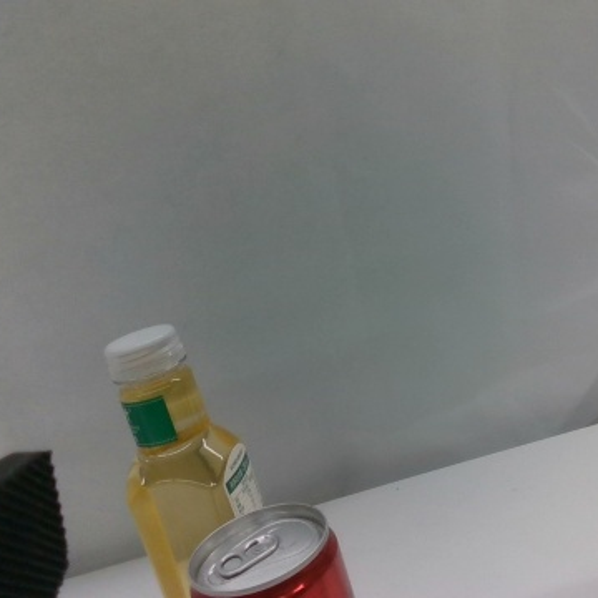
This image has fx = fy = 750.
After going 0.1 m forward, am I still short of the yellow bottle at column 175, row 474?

yes

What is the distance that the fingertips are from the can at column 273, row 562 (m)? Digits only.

0.160

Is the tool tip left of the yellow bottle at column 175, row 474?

no

